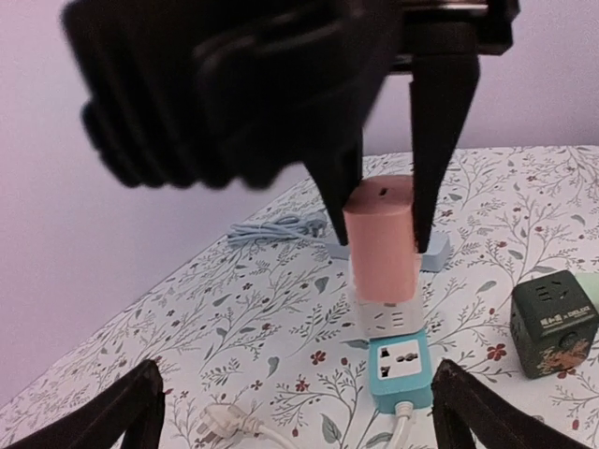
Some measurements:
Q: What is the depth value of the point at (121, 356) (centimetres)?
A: Roughly 41.2 cm from the viewpoint.
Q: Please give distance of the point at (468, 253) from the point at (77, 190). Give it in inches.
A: Roughly 24.7 in in a straight line.
